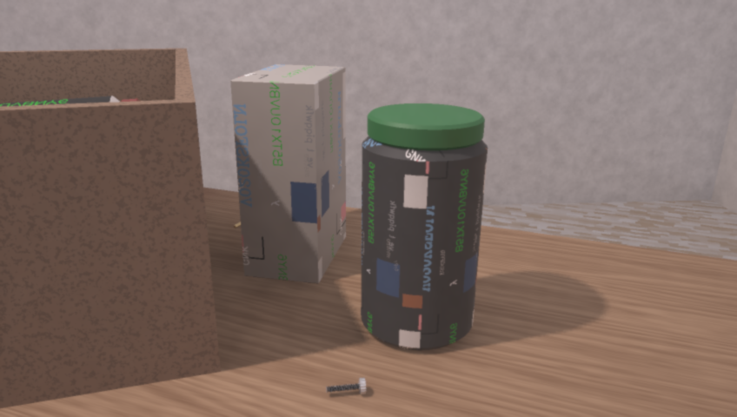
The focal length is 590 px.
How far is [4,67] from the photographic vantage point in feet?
1.735

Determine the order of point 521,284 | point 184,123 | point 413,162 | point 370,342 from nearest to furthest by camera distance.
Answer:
point 184,123 → point 413,162 → point 370,342 → point 521,284

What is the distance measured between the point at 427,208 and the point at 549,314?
0.156m

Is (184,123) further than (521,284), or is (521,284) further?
(521,284)

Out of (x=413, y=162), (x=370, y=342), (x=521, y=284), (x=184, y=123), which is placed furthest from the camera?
(x=521, y=284)

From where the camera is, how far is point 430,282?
0.369 metres

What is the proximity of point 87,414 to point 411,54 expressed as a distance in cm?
260.8

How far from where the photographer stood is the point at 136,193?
1.038 feet

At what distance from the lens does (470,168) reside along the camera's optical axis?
351 millimetres

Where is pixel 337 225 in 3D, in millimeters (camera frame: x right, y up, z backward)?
(-28, -15, -531)

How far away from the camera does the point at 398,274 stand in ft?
1.216

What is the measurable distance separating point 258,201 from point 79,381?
0.593 feet

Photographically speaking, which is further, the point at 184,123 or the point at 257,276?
the point at 257,276

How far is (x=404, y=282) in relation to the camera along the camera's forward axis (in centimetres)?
37.1

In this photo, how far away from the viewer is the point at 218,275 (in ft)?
1.612

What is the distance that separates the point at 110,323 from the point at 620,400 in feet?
0.988

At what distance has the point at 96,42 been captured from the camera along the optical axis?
2628 mm

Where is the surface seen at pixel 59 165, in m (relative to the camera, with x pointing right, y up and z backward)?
(-0.158, 0.022, -0.300)

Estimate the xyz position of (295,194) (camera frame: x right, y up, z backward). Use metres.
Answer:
(-0.056, 0.011, -0.455)

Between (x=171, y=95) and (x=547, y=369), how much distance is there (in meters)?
0.428

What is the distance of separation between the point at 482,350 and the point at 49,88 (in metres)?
0.453

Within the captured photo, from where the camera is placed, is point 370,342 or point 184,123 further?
point 370,342

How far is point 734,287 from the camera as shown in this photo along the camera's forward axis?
48.2cm
